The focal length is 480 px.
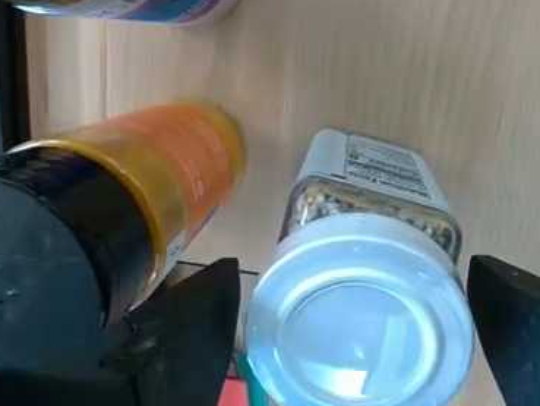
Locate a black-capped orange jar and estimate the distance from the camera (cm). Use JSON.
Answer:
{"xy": [75, 239], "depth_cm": 9.2}

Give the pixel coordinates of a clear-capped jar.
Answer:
(354, 321)

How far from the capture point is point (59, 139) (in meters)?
0.113

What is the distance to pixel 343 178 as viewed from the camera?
114 millimetres

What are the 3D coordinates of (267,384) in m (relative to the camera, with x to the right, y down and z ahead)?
(0.000, 0.035, 0.093)

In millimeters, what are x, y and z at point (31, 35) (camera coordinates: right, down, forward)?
(-115, -81, 237)

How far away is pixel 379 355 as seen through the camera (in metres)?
0.087

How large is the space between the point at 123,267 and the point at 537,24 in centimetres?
15.8

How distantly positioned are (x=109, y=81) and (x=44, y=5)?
4.28 inches

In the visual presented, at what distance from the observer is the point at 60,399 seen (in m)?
0.044

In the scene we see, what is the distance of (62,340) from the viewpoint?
9.9cm

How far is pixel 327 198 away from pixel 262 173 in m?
0.093

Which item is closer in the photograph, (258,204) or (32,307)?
(32,307)

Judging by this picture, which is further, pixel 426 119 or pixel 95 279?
pixel 426 119

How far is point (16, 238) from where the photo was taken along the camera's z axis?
0.092 metres

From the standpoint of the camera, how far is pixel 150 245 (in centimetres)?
11.0

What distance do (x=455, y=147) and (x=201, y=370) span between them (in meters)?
0.139

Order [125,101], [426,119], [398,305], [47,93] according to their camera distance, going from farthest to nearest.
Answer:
[47,93], [125,101], [426,119], [398,305]

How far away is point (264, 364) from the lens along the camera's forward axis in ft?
0.298
